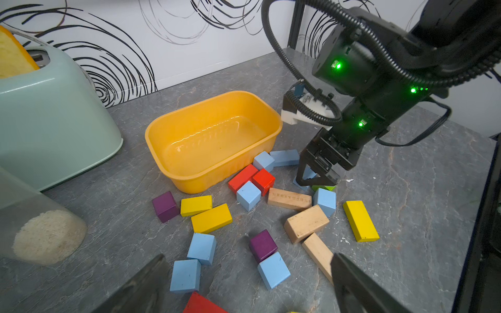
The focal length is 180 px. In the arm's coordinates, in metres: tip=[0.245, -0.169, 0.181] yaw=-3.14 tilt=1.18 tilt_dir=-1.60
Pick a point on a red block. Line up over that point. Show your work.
Red block: pixel (242, 177)
Where the gripper would land: (239, 292)
Offset right in the image: about 0.000 m
Offset up in the image: about 0.161 m
Image right, in the arm's axes = (cos(yaw), sin(yaw)) = (cos(-3.14), sin(-3.14)) = (-1.000, -0.002)
Image up, in the arm's axes = (-sin(yaw), cos(yaw)) = (0.002, -1.000)
Move = offset right * image right + offset up * image up = 0.000 * (-1.000, -0.002) + 0.161 * (0.002, -1.000) = (0.000, -0.161) m
Goal = tip + move = (0.245, -0.169) + (0.000, -0.161) = (0.245, -0.330) m
Distance to move = sqrt(0.000^2 + (-0.161)^2) = 0.161 m
Lined up before the move (within 0.02 m)? 0.161 >= 0.02, so no
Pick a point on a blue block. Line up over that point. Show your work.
Blue block: pixel (274, 271)
Where the gripper would land: (239, 292)
Offset right in the image: about 0.042 m
Offset up in the image: about 0.018 m
Image right, in the arm's axes = (cos(yaw), sin(yaw)) = (cos(-3.14), sin(-3.14)) = (-1.000, -0.002)
Image up, in the arm's axes = (-sin(yaw), cos(yaw)) = (0.002, -1.000)
Move = offset right * image right + offset up * image up = 0.042 * (-1.000, -0.002) + 0.018 * (0.002, -1.000) = (-0.042, -0.018) m
Goal = tip + move = (0.245, -0.169) + (-0.042, -0.018) = (0.203, -0.187) m
Distance to move = sqrt((-0.042)^2 + (-0.018)^2) = 0.046 m
Lined up before the move (within 0.02 m)? 0.046 >= 0.02, so no
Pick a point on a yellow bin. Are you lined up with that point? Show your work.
Yellow bin: pixel (206, 140)
Where the gripper would land: (239, 292)
Offset right in the image: about -0.083 m
Offset up in the image: about 0.259 m
Image right, in the arm's axes = (cos(yaw), sin(yaw)) = (cos(-3.14), sin(-3.14)) = (-1.000, -0.002)
Image up, in the arm's axes = (-sin(yaw), cos(yaw)) = (0.002, -1.000)
Move = offset right * image right + offset up * image up = -0.083 * (-1.000, -0.002) + 0.259 * (0.002, -1.000) = (0.084, -0.259) m
Goal = tip + move = (0.245, -0.169) + (0.084, -0.259) = (0.329, -0.428) m
Distance to move = sqrt(0.084^2 + (-0.259)^2) = 0.272 m
Lined up (within 0.02 m)? 0.272 >= 0.02, so no
